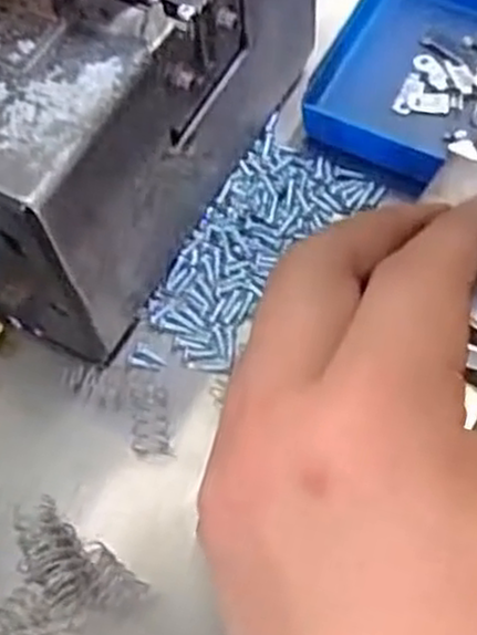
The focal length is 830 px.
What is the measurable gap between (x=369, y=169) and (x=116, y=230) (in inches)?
3.59

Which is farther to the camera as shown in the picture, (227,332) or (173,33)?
(227,332)

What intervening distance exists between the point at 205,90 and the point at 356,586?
0.422 ft

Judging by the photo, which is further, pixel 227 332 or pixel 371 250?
pixel 227 332

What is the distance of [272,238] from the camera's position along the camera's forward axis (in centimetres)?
24.6

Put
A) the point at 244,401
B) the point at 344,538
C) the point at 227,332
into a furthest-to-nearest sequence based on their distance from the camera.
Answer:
the point at 227,332
the point at 244,401
the point at 344,538

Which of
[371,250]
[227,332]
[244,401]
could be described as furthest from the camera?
[227,332]

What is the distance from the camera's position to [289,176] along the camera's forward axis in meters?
0.26

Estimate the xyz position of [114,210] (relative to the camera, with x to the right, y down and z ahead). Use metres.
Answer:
(-0.029, -0.025, 0.196)

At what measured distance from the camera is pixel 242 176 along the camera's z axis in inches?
10.12

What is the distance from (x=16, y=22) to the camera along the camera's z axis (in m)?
0.18

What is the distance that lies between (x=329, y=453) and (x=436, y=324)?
31 millimetres

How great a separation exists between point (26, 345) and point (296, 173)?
0.10 meters

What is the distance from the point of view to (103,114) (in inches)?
6.90

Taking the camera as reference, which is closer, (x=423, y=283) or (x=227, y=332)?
(x=423, y=283)

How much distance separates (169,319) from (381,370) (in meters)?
0.10

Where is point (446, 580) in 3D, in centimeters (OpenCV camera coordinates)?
(3.5, 4.4, 13.6)

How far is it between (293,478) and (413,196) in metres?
0.13

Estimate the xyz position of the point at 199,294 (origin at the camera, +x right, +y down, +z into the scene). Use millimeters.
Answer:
(-11, -6, 241)

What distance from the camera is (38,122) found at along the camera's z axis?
0.17 m

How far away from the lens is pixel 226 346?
0.767 feet

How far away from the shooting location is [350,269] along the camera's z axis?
181 millimetres

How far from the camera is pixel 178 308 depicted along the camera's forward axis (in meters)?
0.24
